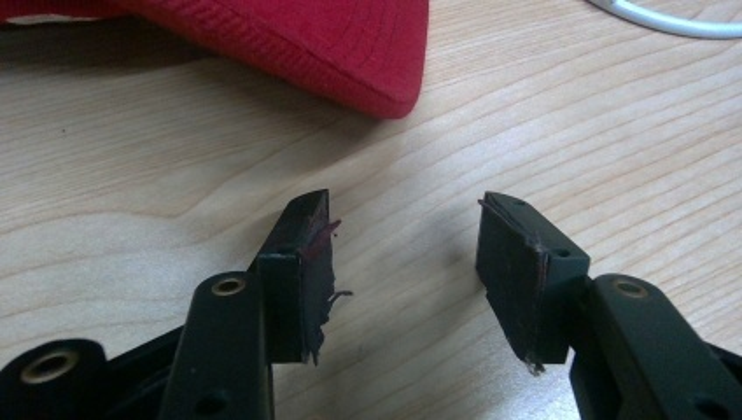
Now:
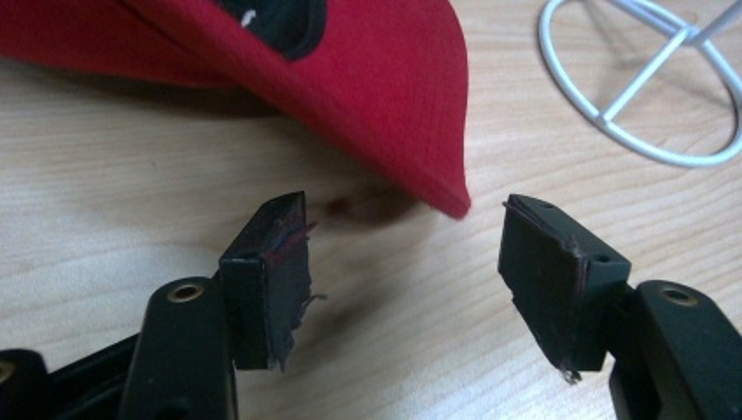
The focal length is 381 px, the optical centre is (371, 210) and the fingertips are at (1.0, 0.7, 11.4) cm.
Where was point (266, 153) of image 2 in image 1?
[190, 100]
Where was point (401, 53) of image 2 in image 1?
out of view
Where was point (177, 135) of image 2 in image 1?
[90, 96]
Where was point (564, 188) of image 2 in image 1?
[562, 87]
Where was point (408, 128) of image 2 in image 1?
[347, 40]
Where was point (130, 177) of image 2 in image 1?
[37, 148]
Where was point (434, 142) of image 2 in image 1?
[383, 52]
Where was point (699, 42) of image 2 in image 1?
out of view
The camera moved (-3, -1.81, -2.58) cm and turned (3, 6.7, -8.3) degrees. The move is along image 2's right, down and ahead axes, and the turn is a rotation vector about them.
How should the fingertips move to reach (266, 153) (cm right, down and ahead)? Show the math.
Match in image 1: (190, 100)
Lens distortion: small
Corrected for the turn = (190, 100) rotated by (-3, -6.7, 8.3) degrees = (153, 86)
Shift in x = 153 - 266 = -113 px
Pixels from centre = 153 - 371 = -218 px
Depth = (focal length · move right - pixels from centre · move ahead) / shift = (381 · (-3) - (-218) · (-2.58)) / (-113) = (-1143 - 562.44) / (-113) = -1705.44 / (-113) = 15.1 cm
Right of the camera = (x - centre x) · depth / focal length = (266 - 371) · 15.1 / 381 = -4.2 cm
Down from the camera = (y - centre y) · depth / focal length = (153 - 210) · 15.1 / 381 = -2.3 cm
From the fingertips = (right, down, depth) - fingertips = (-4.2, -2.3, 15.1) - (1.0, 0.7, 11.4) = (-5.2, -3.0, 3.7) cm
Between the fingers? no
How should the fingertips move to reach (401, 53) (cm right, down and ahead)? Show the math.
Match in image 1: out of view, so can't triangulate
Depth by eye ≈ 16.9 cm
Right of the camera = (x - centre x) · depth / focal length = (401 - 371) · 16.9 / 381 = 1.3 cm
Down from the camera = (y - centre y) · depth / focal length = (53 - 210) · 16.9 / 381 = -7.0 cm
From the fingertips = (right, down, depth) - fingertips = (1.3, -7.0, 16.9) - (1.0, 0.7, 11.4) = (0.3, -7.7, 5.5) cm
Between the fingers? no
